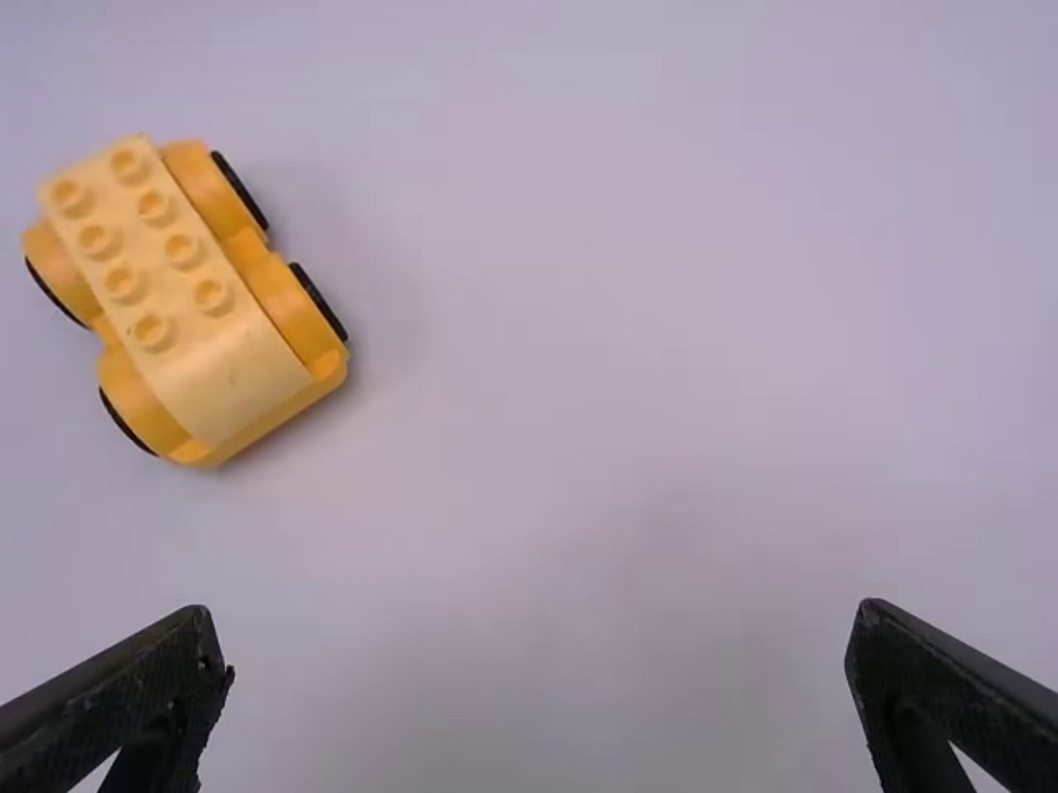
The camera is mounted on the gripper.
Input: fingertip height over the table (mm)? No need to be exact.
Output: 82 millimetres
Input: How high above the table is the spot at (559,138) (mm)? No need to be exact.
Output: 0 millimetres
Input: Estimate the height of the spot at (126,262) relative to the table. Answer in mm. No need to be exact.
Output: 45 millimetres
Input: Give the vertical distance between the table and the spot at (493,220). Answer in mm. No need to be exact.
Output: 0 millimetres
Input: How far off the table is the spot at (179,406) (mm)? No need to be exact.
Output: 33 millimetres
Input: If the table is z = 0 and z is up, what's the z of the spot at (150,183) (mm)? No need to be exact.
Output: 41 millimetres
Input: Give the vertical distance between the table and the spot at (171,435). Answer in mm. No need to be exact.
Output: 24 millimetres
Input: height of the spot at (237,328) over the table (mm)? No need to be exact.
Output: 39 millimetres
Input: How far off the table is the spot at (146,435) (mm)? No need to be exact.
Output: 26 millimetres
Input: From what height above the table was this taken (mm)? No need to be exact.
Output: 183 millimetres
